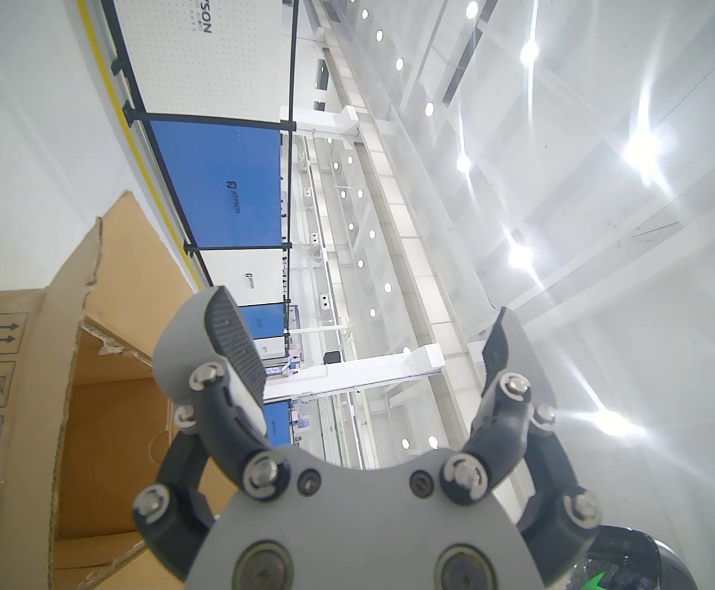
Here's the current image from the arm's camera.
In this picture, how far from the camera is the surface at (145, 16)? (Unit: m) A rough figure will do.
It's roughly 1.33 m from the lens.
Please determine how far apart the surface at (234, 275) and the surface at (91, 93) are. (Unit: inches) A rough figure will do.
I get 88 in.
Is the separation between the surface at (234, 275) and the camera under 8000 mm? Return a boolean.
true
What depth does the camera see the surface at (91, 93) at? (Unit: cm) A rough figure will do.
Somewhere near 132 cm.
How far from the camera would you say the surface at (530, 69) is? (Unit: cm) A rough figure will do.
355 cm.
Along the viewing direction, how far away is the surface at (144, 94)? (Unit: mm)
Approximately 1647 mm.
